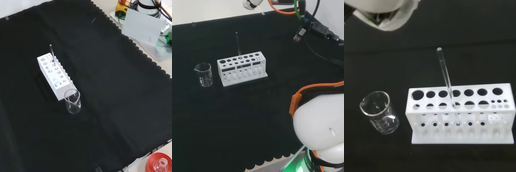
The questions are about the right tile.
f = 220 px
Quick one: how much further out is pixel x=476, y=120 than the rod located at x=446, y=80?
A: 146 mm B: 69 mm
B: 69 mm
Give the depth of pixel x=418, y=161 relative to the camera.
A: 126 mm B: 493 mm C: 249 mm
B: 493 mm
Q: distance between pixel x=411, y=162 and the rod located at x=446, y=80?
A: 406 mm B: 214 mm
B: 214 mm
